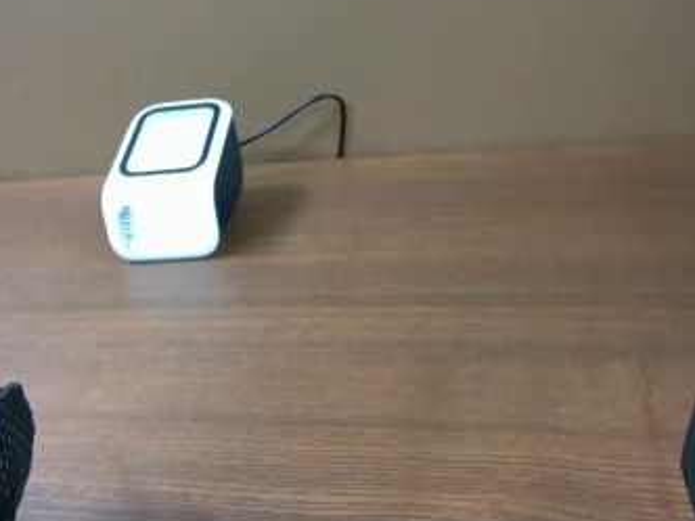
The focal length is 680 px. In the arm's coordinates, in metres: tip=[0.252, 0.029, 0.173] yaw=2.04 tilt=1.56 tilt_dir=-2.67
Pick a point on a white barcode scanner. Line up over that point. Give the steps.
White barcode scanner: at (176, 176)
Spot straight below the gripper: below the image
Gap right in the image ≈ -0.156 m
Gap up in the image ≈ 0.383 m
Image right, in the arm's axes = (cos(yaw), sin(yaw)) = (cos(2.04), sin(2.04)) = (-0.452, 0.892)
Image up, in the arm's axes = (-sin(yaw), cos(yaw)) = (-0.892, -0.452)
Move = gap right * image right + gap up * image up = -0.156 * (-0.452, 0.892) + 0.383 * (-0.892, -0.452) = (-0.271, -0.312) m
Target = tip + move = (0.252, 0.029) + (-0.271, -0.312) = (-0.019, -0.283) m
Distance to move = sqrt((-0.271)^2 + (-0.312)^2) = 0.413 m
Lined up already (within 0.02 m)? 0.413 >= 0.02, so no
